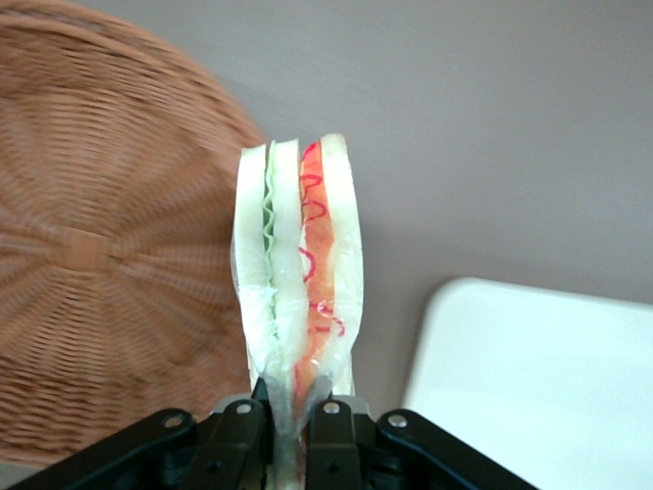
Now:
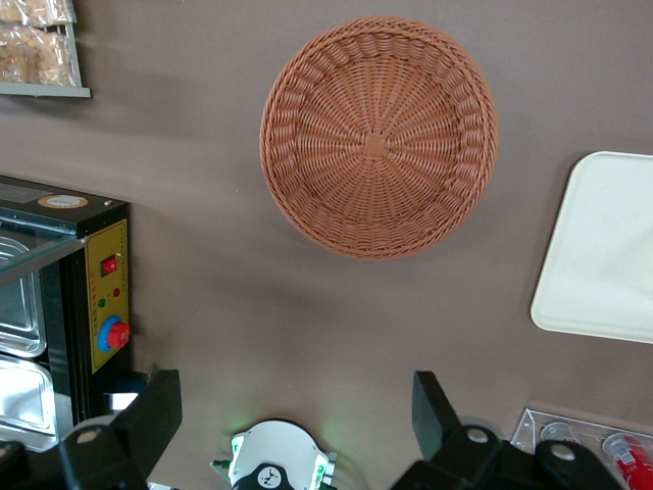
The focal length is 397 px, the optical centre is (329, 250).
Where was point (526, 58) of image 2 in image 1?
[349, 126]
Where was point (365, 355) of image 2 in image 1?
out of view
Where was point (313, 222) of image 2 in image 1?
out of view
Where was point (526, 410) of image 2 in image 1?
out of view
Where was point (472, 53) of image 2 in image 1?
[261, 108]
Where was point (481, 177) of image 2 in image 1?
hidden
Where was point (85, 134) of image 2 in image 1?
out of view
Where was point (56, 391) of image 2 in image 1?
out of view
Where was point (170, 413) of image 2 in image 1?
on the gripper
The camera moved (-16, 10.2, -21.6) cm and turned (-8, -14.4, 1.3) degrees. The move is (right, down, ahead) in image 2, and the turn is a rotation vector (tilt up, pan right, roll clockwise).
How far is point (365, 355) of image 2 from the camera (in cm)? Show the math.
In image 1: out of view, so can't triangulate
Depth by eye ~ 66.4 cm
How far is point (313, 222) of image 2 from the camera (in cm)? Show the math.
In image 1: out of view, so can't triangulate
Depth by eye ~ 55.5 cm
